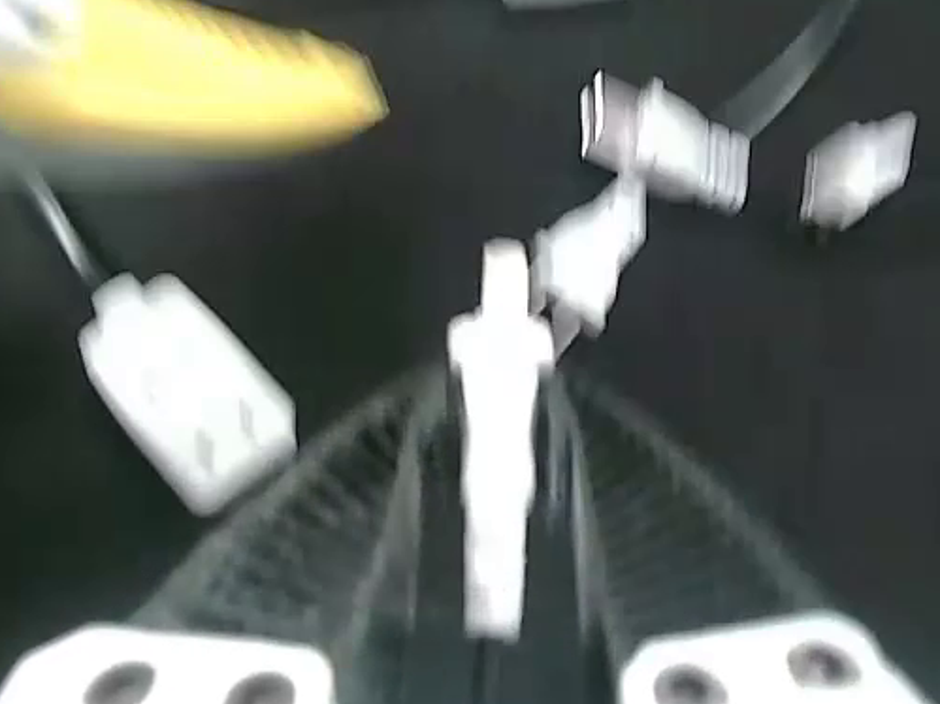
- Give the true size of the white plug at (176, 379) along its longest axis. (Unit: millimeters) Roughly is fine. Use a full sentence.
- The longest measurement of the white plug at (176, 379) is around 66 millimeters.
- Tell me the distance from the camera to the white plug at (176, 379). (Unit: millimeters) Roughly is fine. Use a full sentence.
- Relative to the camera, the white plug at (176, 379) sits at a depth of 216 millimeters.
